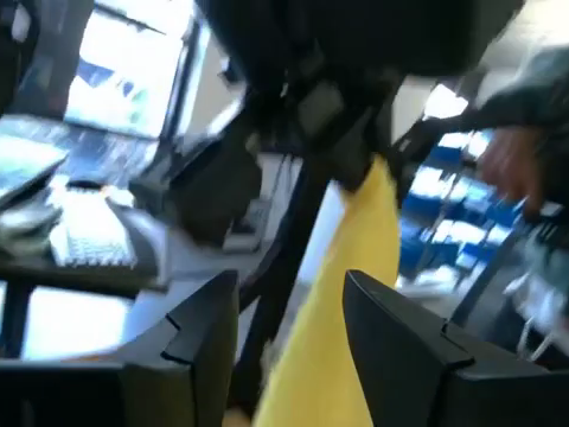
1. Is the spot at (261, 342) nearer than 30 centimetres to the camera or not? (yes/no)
no
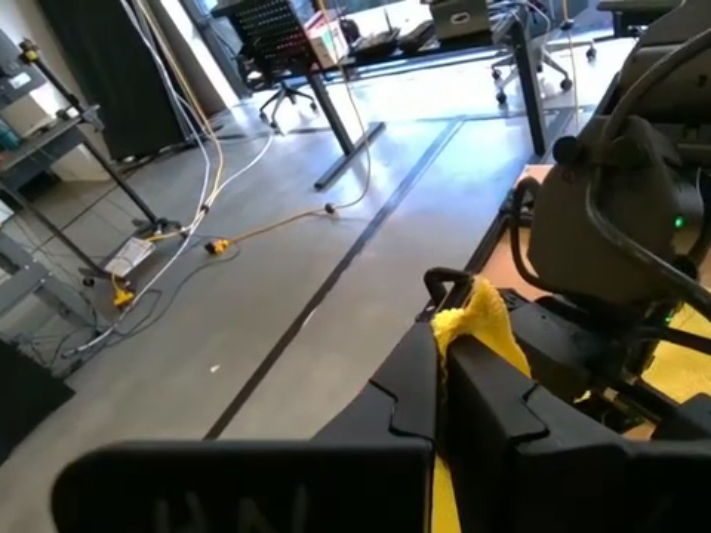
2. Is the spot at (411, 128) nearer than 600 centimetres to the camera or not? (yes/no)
yes
